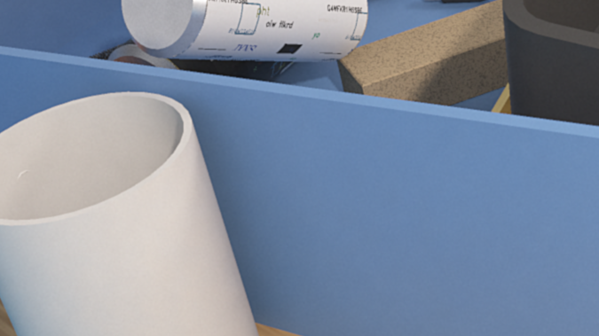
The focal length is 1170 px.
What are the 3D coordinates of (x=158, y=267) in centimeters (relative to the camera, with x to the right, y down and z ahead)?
(-4.9, 3.5, 40.7)

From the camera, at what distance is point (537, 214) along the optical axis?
0.373 meters

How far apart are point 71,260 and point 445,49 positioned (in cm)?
27.8

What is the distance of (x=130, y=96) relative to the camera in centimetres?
45.4

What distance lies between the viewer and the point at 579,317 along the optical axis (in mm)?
387

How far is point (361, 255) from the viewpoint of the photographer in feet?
1.427

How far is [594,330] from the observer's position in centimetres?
38.7

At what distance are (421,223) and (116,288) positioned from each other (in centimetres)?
10.8

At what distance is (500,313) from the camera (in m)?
0.408

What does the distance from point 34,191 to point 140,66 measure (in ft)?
0.217

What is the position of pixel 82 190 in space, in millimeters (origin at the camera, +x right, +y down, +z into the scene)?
(-89, 9, 477)

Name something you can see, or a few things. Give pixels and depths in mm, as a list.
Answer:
- mug (117, 257): 398 mm
- box (433, 60): 599 mm
- can (240, 5): 531 mm

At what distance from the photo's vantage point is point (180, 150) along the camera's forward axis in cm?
40.8

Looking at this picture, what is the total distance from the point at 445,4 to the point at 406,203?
340mm

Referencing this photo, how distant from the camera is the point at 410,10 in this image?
2.383 ft
